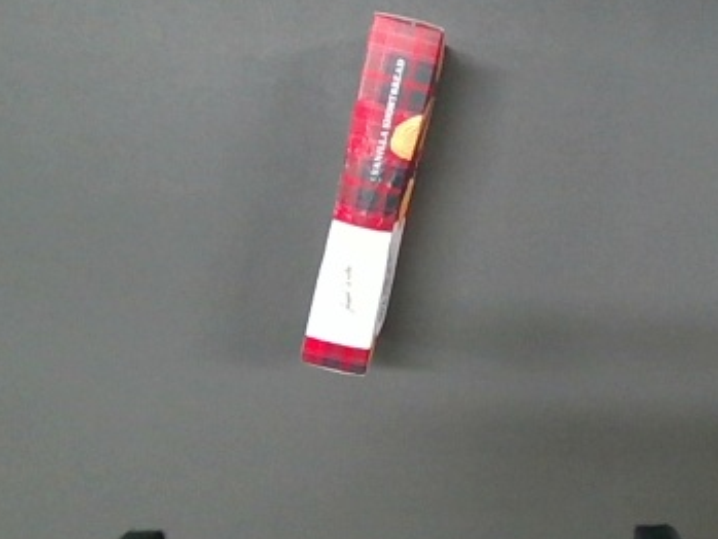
What depth does the camera see the point at (54, 196) at?
Roughly 56.9cm
Estimate depth: the point at (252, 505).
Roughly 59.5cm
For this image, determine the depth of the point at (315, 389).
Roughly 57.7cm
Distance between the point at (252, 505) and the point at (605, 515) please
Roughly 26.1cm
Give me the depth of the point at (605, 515).
Roughly 57.1cm
the camera and the point at (270, 27) more than 100cm apart?
No
So how far away from us is the point at (305, 307) in this picture?
Roughly 58.4cm
